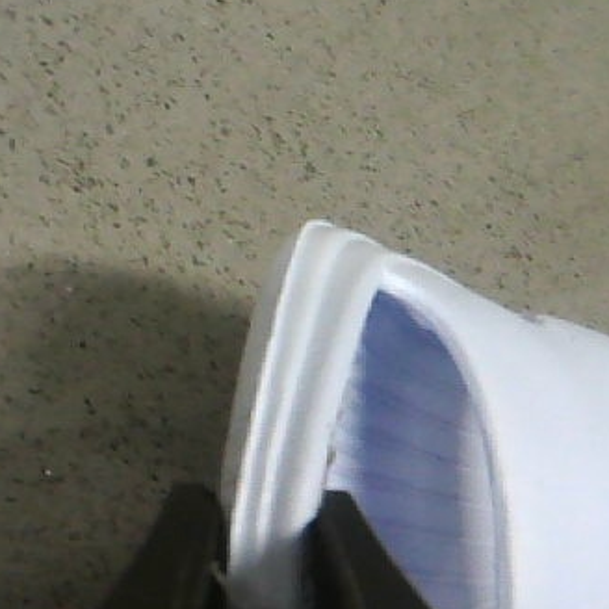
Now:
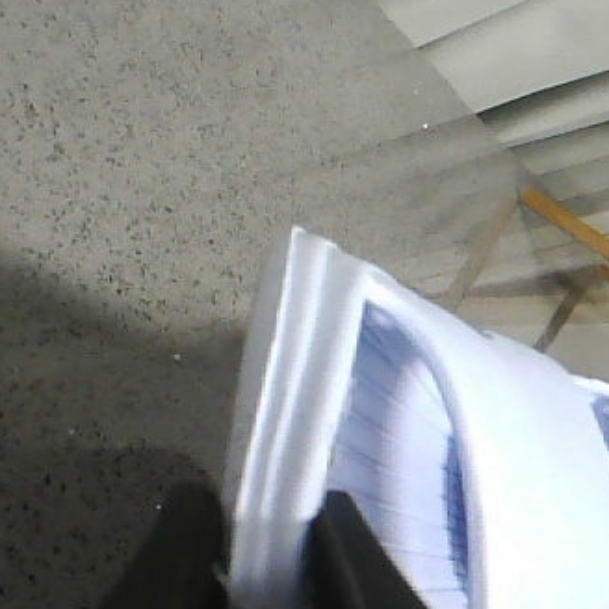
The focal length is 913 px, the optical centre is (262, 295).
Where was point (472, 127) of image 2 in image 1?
out of view
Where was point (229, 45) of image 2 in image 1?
[480, 25]
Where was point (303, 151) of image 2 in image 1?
[588, 112]
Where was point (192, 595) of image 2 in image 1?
on the gripper
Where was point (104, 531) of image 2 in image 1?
hidden
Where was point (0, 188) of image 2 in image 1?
[261, 213]
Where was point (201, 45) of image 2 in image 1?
[448, 33]
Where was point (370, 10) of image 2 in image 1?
out of view
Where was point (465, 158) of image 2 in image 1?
out of view
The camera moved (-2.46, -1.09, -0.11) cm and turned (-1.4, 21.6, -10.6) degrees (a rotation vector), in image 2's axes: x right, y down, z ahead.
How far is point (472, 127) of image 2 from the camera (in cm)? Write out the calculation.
Same point in image 1: out of view, so can't triangulate
Depth ≈ 86.9 cm
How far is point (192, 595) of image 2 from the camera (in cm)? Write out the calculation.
Same point in image 1: it moves with the camera, so can't triangulate
Depth ≈ 8.6 cm
